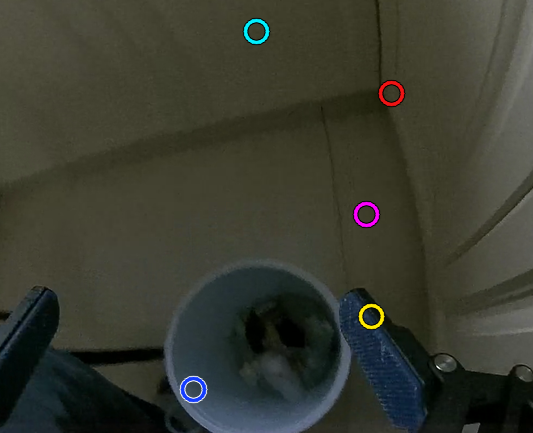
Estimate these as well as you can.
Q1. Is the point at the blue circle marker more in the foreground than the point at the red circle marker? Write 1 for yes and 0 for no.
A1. 1

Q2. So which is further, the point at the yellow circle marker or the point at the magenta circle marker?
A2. The point at the magenta circle marker.

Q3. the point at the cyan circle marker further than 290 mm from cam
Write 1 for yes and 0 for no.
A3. 1

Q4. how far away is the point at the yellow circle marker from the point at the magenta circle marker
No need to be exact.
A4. 620 mm.

